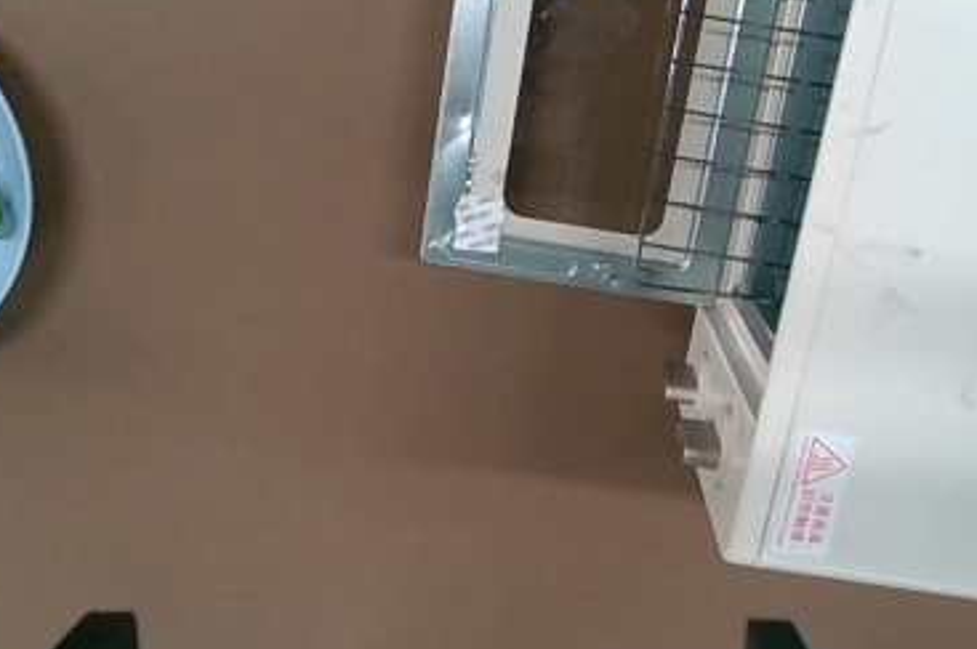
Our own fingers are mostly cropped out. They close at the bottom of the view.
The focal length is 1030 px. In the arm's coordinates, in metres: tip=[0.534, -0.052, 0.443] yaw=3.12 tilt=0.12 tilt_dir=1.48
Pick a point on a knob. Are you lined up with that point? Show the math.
Knob: pixel (701, 440)
Where the gripper would land: (517, 171)
Error right in the image: about 0.084 m
Error up in the image: about -0.102 m
Image right, in the arm's axes = (cos(yaw), sin(yaw)) = (cos(3.12), sin(3.12)) = (-1.000, 0.022)
Image up, in the arm's axes = (-sin(yaw), cos(yaw)) = (-0.022, -1.000)
Move = error right * image right + error up * image up = 0.084 * (-1.000, 0.022) + (-0.102) * (-0.022, -1.000) = (-0.082, 0.104) m
New position = tip + move = (0.534, -0.052) + (-0.082, 0.104) = (0.452, 0.052) m
Length of the move = sqrt((-0.082)^2 + 0.104^2) = 0.132 m
Lined up (within 0.02 m)? 0.132 >= 0.02, so no
